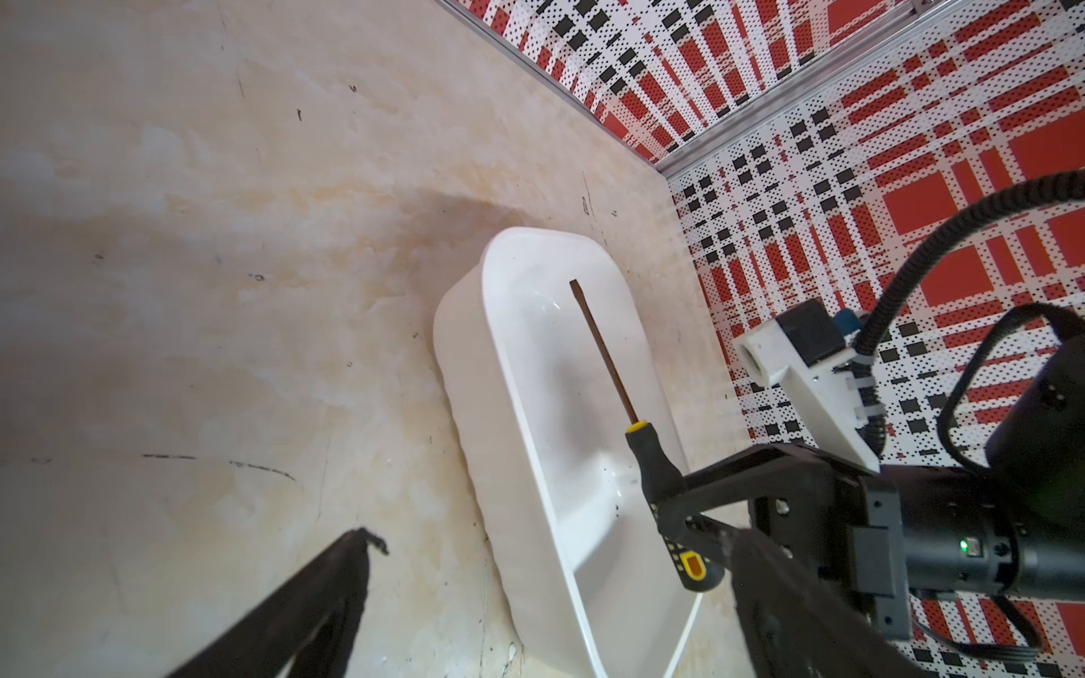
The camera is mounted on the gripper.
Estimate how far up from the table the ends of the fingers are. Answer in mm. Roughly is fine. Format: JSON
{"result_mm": 115}
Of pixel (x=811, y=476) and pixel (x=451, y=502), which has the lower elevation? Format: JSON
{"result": "pixel (x=451, y=502)"}
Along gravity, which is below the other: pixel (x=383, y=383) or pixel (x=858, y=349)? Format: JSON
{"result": "pixel (x=383, y=383)"}
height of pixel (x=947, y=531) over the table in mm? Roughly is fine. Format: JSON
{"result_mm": 194}
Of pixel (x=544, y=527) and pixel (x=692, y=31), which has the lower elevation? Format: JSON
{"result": "pixel (x=544, y=527)"}
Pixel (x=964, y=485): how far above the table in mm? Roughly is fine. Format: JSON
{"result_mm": 208}
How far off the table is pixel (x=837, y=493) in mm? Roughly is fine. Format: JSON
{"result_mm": 160}
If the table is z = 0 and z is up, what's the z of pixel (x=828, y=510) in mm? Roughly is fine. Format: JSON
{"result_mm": 154}
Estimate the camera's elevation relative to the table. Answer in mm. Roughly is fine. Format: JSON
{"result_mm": 188}
